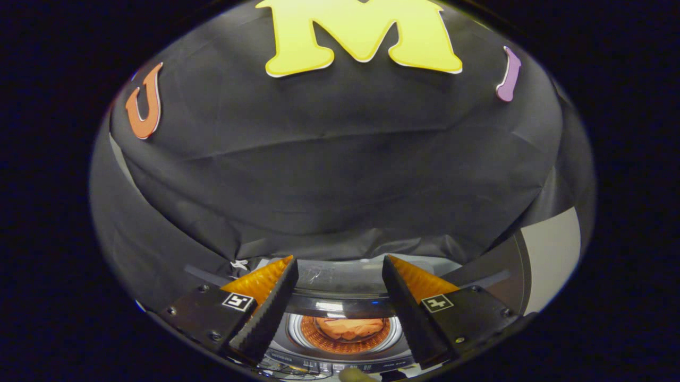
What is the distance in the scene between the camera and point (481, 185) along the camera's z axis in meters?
0.497

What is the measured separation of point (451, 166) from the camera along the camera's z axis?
0.428 m

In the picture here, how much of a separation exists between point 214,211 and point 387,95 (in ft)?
2.199

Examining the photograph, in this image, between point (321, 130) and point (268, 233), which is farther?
point (268, 233)

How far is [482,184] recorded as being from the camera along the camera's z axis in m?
0.492

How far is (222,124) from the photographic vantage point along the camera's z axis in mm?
283

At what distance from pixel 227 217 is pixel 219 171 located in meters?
0.222

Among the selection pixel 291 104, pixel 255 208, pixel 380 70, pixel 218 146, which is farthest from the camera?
pixel 255 208

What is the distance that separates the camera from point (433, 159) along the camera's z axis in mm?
406

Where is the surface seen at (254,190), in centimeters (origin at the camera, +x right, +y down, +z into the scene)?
(-26.6, -0.9, 45.4)

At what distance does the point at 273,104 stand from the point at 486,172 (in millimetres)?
684

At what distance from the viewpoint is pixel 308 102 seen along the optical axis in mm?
277

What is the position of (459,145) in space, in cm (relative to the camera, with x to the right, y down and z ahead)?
(31.1, -15.0, 37.1)

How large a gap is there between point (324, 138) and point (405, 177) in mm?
247

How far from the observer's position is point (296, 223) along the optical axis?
55.9 cm

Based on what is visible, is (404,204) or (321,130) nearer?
(321,130)

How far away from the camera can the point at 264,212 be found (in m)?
0.513

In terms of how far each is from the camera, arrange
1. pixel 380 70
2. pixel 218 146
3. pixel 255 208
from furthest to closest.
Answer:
pixel 255 208
pixel 218 146
pixel 380 70

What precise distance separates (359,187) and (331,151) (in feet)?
0.479

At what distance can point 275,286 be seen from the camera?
0.298 ft

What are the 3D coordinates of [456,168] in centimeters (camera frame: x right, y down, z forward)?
(33.9, -8.4, 43.5)

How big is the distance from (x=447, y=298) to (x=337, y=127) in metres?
0.352
